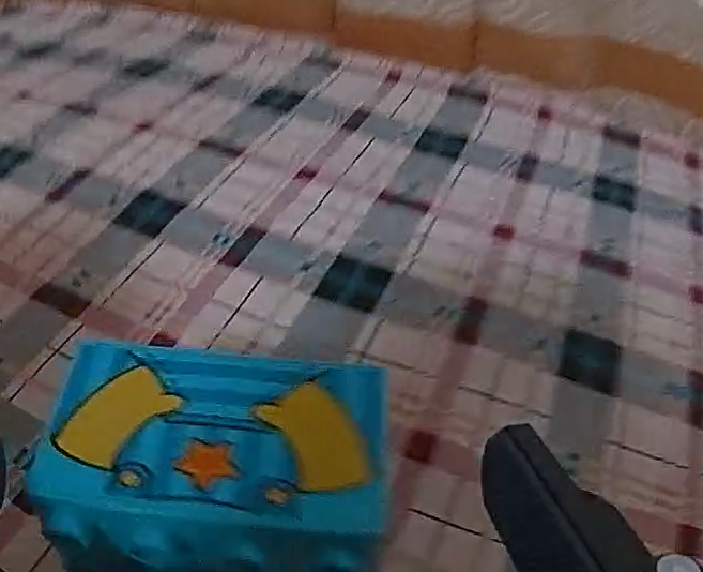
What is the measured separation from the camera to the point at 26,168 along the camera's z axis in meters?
0.258

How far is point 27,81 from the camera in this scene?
0.322 meters

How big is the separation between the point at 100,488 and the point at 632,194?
261mm

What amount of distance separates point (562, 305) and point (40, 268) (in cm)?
18.5

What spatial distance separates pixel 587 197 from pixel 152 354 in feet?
0.709

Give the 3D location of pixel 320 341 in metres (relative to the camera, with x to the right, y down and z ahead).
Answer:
(-0.009, 0.017, 0.202)

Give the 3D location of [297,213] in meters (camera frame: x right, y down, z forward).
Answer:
(-0.020, -0.027, 0.249)

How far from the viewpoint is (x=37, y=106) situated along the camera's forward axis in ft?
0.986

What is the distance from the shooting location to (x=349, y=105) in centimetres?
31.9

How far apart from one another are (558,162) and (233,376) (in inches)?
8.79

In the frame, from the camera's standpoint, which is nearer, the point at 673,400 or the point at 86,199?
the point at 673,400

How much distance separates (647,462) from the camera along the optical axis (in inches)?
7.01

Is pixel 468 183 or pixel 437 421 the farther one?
pixel 468 183

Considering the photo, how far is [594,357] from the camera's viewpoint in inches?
8.17

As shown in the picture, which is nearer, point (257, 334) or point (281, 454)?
point (281, 454)

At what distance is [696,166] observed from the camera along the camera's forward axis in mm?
309

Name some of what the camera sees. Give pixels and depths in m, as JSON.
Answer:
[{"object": "motion-blurred blue toy block", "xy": [218, 475], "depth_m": 0.109}]

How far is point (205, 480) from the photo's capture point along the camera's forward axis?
0.108 metres
